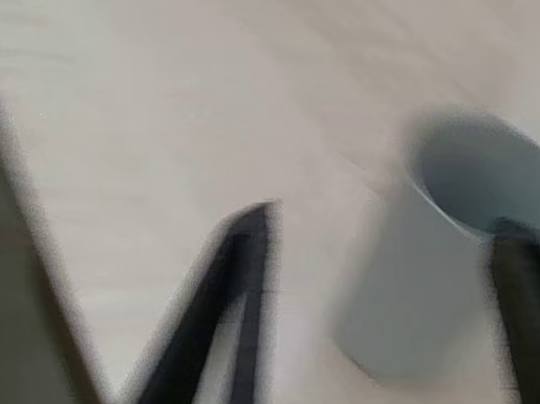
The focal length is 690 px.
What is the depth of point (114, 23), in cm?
48.0
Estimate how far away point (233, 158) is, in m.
0.42
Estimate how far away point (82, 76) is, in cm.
43.1
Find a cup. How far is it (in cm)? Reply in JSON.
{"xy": [481, 179], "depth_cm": 31.4}
